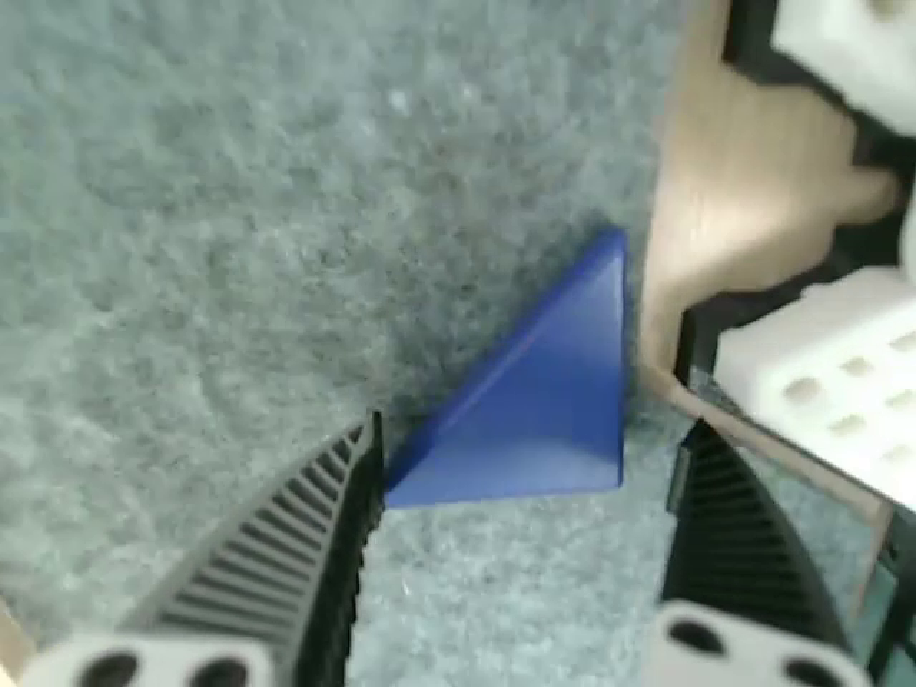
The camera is 4.3 inches above the work surface.
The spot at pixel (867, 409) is 0.8 inches above the work surface.
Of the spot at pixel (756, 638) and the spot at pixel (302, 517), the spot at pixel (302, 517) is lower.
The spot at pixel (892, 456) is 0.7 inches above the work surface.
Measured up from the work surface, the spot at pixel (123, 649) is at 2.1 inches.
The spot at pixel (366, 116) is 0.0 inches above the work surface.
